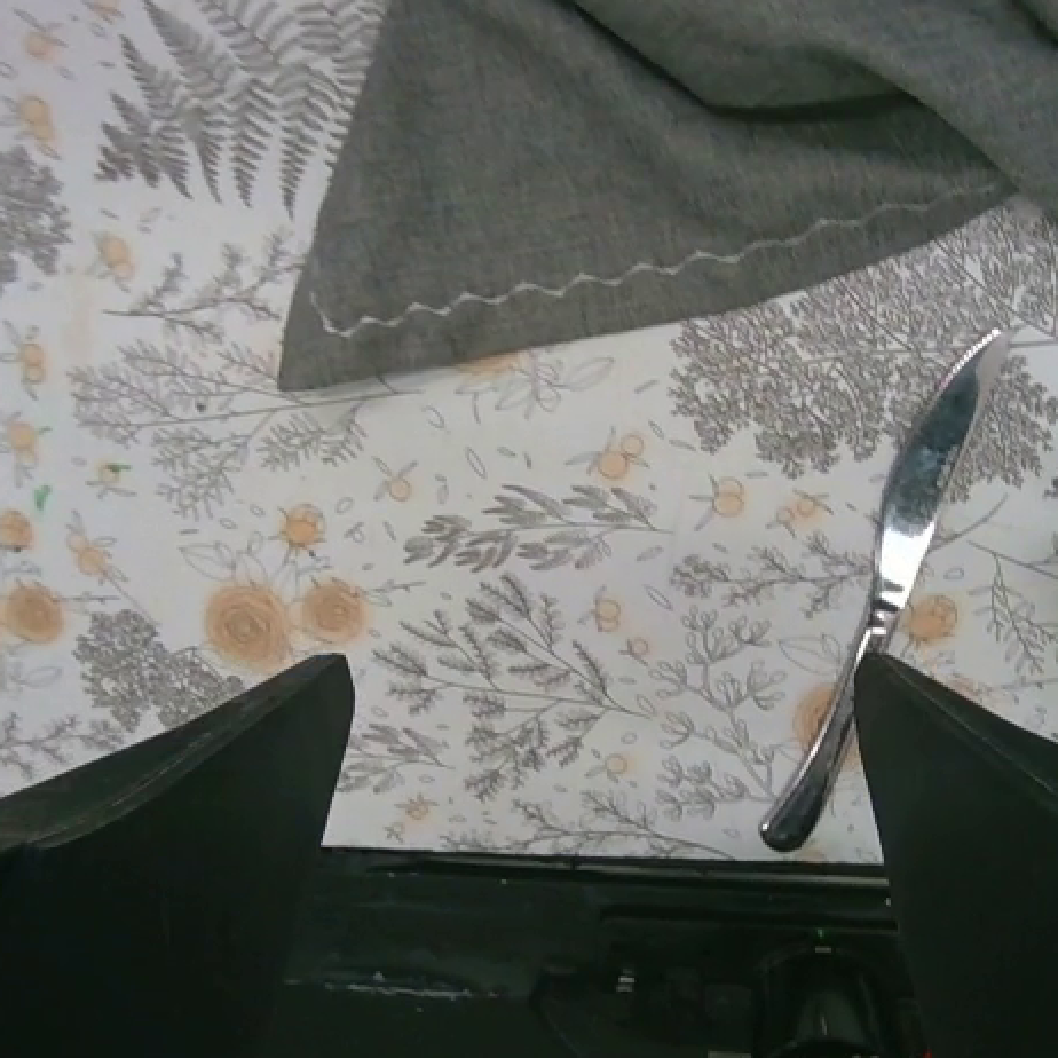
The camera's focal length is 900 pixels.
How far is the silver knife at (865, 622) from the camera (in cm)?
36.6
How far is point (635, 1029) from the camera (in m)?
0.419
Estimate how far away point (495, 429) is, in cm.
35.9
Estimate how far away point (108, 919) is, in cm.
7.8
